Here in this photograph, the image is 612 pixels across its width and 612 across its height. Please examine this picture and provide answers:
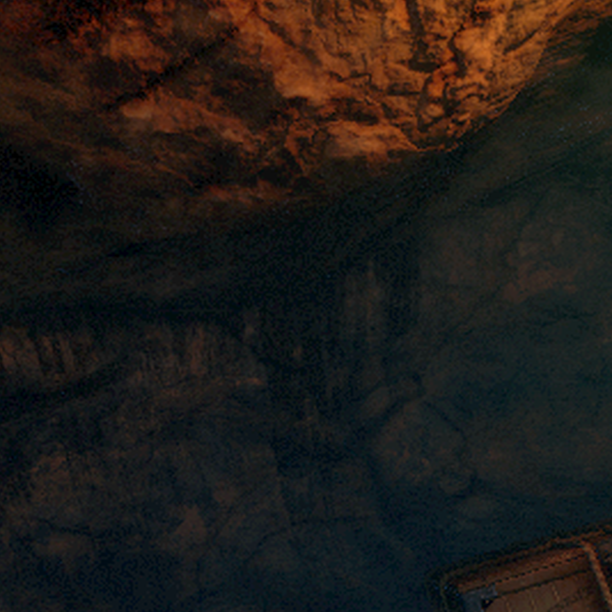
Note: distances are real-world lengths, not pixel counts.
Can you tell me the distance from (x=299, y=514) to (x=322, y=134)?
18.2 feet

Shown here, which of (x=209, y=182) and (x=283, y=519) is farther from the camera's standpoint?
(x=283, y=519)

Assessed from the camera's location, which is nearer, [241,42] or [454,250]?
[241,42]

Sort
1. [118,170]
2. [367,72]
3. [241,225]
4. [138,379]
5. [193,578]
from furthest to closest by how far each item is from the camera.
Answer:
1. [193,578]
2. [138,379]
3. [241,225]
4. [118,170]
5. [367,72]

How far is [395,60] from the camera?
14.5 feet

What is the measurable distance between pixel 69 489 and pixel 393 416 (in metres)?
4.07

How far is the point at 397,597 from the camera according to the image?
28.8 ft

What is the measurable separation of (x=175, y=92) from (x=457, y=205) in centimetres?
456

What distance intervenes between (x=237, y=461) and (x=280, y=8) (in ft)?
19.6

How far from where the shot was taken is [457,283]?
878 cm

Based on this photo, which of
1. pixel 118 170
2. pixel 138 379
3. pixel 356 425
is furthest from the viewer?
pixel 356 425

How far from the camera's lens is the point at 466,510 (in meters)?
9.13

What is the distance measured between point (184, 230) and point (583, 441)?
5491 mm

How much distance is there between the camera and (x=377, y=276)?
8.64 meters

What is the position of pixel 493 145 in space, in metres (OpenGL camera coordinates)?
(1.62, 1.32, -7.20)

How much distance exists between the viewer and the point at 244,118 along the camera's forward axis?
457 cm

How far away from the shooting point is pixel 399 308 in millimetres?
8844

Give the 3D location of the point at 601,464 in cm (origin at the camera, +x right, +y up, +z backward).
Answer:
(332, -183, -849)

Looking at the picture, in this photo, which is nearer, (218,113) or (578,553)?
(218,113)

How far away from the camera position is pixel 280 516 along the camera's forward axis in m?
8.92

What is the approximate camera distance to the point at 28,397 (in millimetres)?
6970

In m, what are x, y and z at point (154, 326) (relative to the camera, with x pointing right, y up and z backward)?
(-1.60, -0.24, -7.70)

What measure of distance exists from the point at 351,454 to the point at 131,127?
553cm
